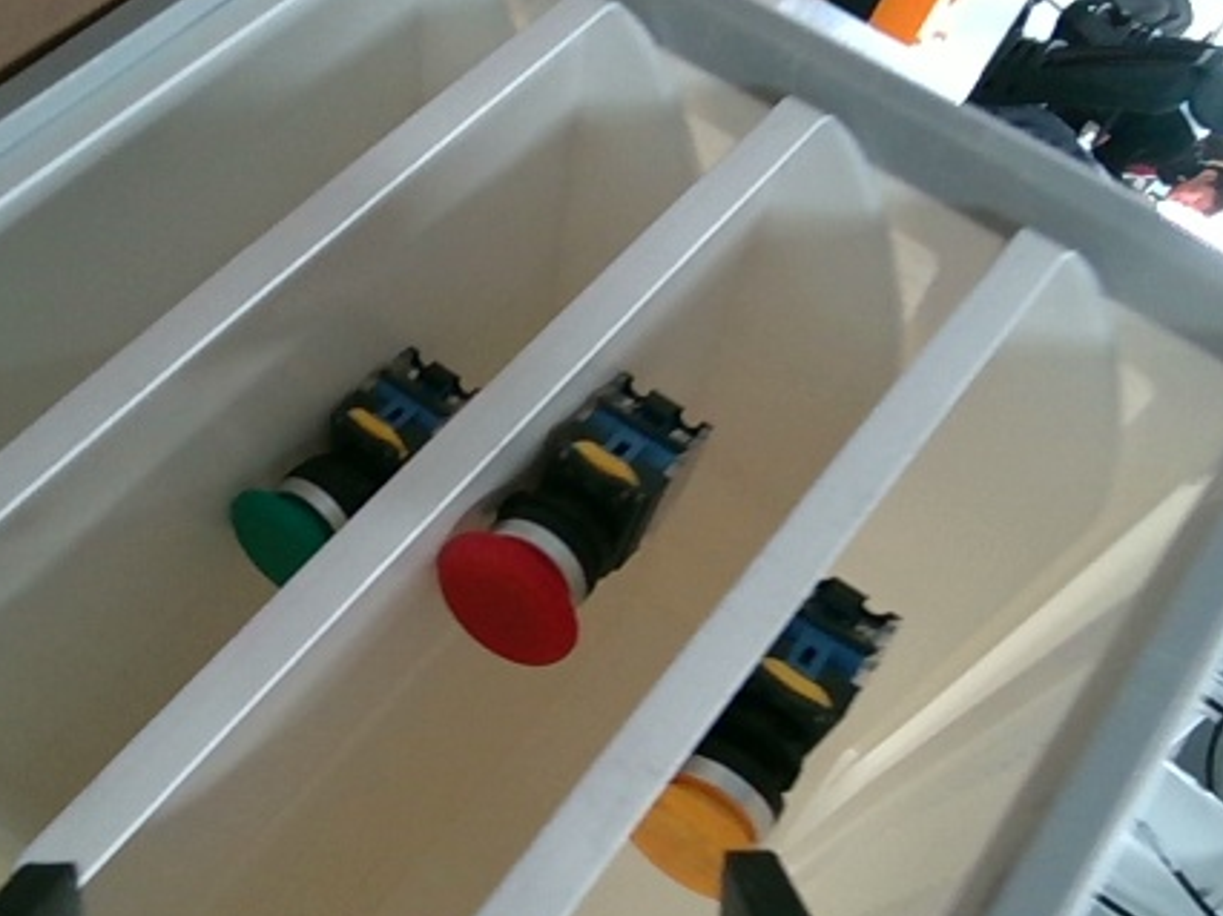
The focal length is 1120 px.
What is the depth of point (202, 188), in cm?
29.3
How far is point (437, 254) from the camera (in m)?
0.281
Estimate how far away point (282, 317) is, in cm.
25.2
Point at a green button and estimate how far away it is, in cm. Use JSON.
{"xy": [305, 518], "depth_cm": 25.0}
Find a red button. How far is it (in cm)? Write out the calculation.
Pixel: (509, 590)
Edge pixels: (445, 544), (572, 646)
Size in the image = √((572 − 445)² + (646 − 544)²) = 163 px
Real size ≈ 3.5 cm
Depth = focal length × real size ÷ size in the image = 1120 × 3.5 ÷ 163 = 24.0 cm
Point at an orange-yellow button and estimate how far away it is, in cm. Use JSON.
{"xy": [724, 819], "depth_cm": 22.2}
